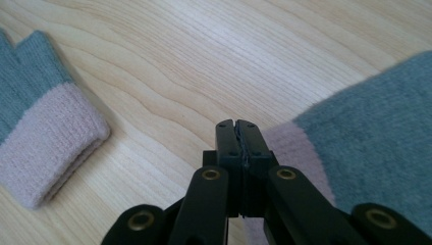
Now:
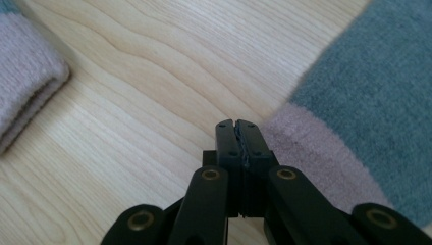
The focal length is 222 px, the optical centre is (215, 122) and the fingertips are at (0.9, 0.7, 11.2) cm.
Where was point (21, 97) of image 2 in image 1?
[72, 156]
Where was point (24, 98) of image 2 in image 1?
[74, 157]
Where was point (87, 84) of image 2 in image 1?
[123, 141]
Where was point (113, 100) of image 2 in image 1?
[146, 157]
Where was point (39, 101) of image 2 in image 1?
[83, 157]
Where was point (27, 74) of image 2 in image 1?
[77, 136]
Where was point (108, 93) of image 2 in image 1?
[141, 150]
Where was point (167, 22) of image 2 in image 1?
[193, 90]
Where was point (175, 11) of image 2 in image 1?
[201, 81]
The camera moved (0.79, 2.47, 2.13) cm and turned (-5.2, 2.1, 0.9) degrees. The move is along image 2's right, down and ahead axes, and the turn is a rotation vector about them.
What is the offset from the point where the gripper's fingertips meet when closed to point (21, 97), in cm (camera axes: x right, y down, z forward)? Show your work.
In image 1: (72, 156)
Lens distortion: small
Corrected for the turn = (72, 156) rotated by (5.2, -2.1, -0.9) degrees = (62, 139)
Disparity in y = 139 - 97 = 42 px
Pixels from centre = 139 - 122 = 17 px
Depth = (focal length * move down - pixels from centre * move ahead) / disparity = (222 * 2.47 - 17 * 2.13) / 42 = (548.34 - 36.21) / 42 = 512.13 / 42 = 12.2 cm
Right of the camera = (x - centre x) * depth / focal length = (21 - 215) * 12.2 / 222 = -10.7 cm
Down from the camera = (y - centre y) * depth / focal length = (97 - 122) * 12.2 / 222 = -1.4 cm
From the fingertips = (right, down, depth) - fingertips = (-10.7, -1.4, 12.2) - (0.9, 0.7, 11.2) = (-11.6, -2.1, 1.0) cm
Between the fingers? no
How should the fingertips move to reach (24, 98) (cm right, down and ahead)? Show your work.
In image 1: (74, 157)
Lens distortion: small
Corrected for the turn = (74, 157) rotated by (5.2, -2.1, -0.9) degrees = (64, 139)
Disparity in y = 139 - 98 = 41 px
Pixels from centre = 139 - 122 = 17 px
Depth = (focal length * move down - pixels from centre * move ahead) / disparity = (222 * 2.47 - 17 * 2.13) / 41 = (548.34 - 36.21) / 41 = 512.13 / 41 = 12.5 cm
Right of the camera = (x - centre x) * depth / focal length = (24 - 215) * 12.5 / 222 = -10.8 cm
Down from the camera = (y - centre y) * depth / focal length = (98 - 122) * 12.5 / 222 = -1.4 cm
From the fingertips = (right, down, depth) - fingertips = (-10.8, -1.4, 12.5) - (0.9, 0.7, 11.2) = (-11.7, -2.1, 1.3) cm
Between the fingers? no
